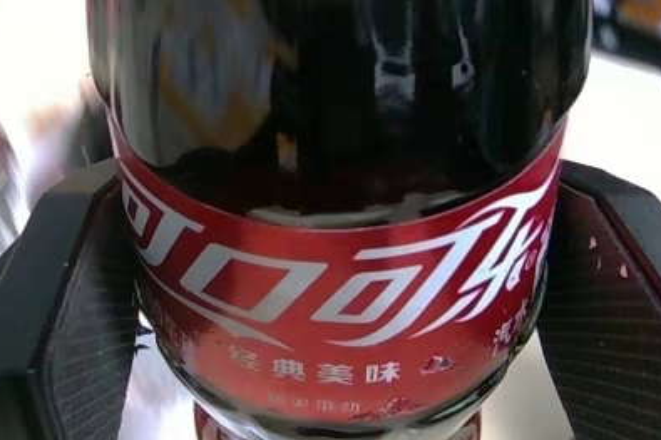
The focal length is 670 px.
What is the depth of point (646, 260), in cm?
6.5
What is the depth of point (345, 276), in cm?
6.0
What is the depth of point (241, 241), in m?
0.06
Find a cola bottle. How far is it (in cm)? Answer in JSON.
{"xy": [385, 214], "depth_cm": 5.8}
